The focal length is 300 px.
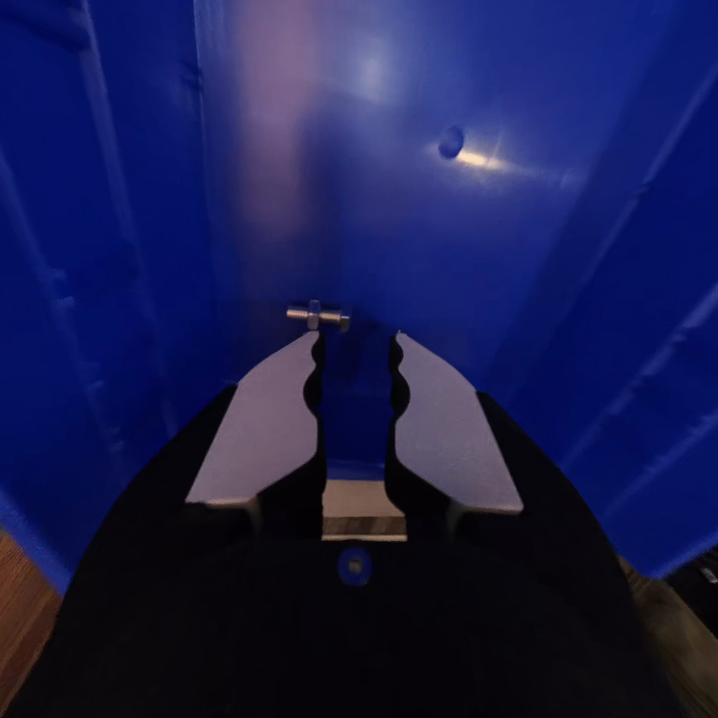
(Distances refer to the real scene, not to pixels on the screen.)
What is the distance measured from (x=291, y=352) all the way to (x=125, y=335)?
4.9 centimetres

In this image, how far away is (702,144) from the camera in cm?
11.5

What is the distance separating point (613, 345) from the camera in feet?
0.467

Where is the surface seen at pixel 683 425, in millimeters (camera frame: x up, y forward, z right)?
(-26, 117, 126)

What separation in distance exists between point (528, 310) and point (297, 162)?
13.5 cm

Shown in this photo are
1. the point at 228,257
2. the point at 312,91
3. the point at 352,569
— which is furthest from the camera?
the point at 228,257

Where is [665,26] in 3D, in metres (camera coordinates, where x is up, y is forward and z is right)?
(0.115, 0.104, 0.106)

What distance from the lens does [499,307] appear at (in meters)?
0.161

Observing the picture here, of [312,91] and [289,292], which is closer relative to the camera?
[312,91]

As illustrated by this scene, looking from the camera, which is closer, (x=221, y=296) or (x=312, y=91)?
(x=312, y=91)

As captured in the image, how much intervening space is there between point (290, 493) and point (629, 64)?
183 millimetres

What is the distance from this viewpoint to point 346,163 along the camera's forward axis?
0.118 m

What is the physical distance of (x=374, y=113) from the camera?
110mm

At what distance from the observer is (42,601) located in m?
0.269

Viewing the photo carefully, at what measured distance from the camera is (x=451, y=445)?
76mm

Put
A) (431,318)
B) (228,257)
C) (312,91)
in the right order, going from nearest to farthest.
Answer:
(312,91), (228,257), (431,318)

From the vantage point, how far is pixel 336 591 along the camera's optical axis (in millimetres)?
46

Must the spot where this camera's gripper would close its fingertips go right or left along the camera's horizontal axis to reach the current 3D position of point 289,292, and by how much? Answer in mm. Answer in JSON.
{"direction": "left", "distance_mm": 33}

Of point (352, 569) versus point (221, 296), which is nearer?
point (352, 569)

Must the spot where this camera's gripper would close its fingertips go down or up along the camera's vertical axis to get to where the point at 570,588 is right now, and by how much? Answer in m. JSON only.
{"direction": "down", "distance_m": 0.048}

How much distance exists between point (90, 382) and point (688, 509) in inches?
8.08

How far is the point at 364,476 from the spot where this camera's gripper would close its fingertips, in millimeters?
70

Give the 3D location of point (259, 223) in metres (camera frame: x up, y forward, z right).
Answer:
(0.057, 0.127, -0.042)

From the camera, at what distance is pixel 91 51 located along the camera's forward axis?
6.3 centimetres

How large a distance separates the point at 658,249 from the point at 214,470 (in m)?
0.183

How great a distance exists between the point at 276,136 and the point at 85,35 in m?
0.059

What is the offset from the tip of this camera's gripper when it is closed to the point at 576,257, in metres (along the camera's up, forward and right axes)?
(0.040, 0.005, 0.108)
